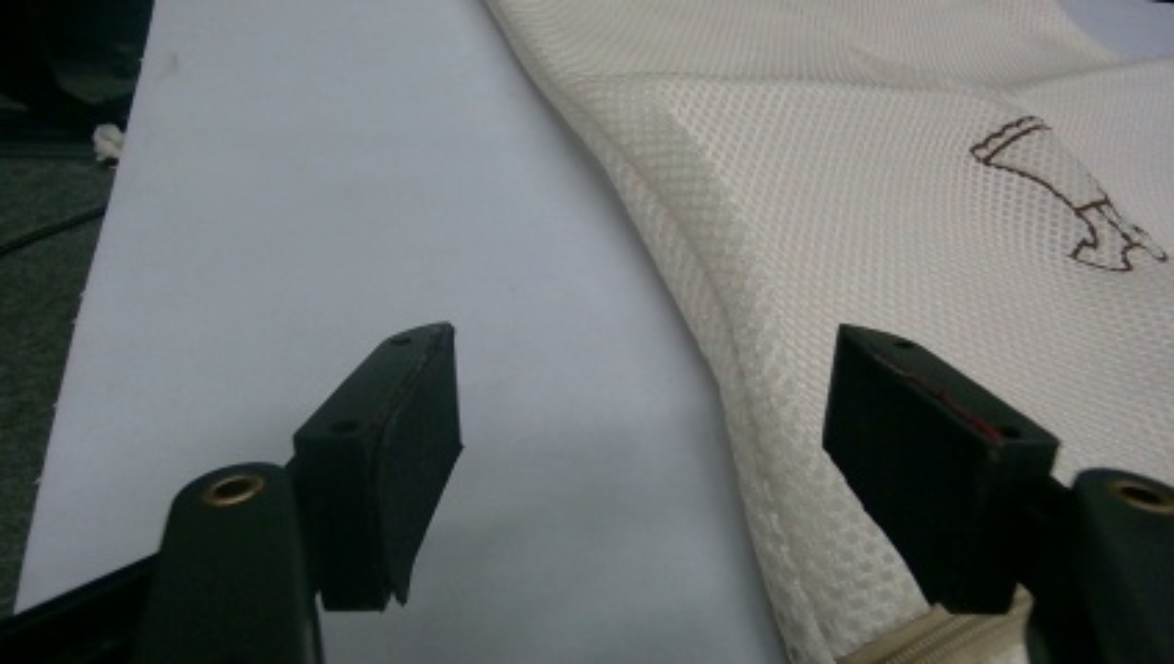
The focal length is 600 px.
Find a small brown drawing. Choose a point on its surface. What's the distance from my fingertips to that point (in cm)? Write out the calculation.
Where the fingertips would meet: pixel (638, 372), depth ≈ 11.4 cm
Small brown drawing: pixel (1020, 150), depth ≈ 23.6 cm
Forward = object depth - fingertip depth = 23.6 - 11.4 = 12.2 cm
Right of the fingertips ≈ 16.2 cm
Down from the fingertips ≈ -8.0 cm
Distance = √(forward² + right² + down²) = √(12.2² + 16.2² + (-8.0)²) = 21.8 cm
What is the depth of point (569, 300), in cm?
16.5
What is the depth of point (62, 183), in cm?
103.1
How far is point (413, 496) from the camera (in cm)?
7.8
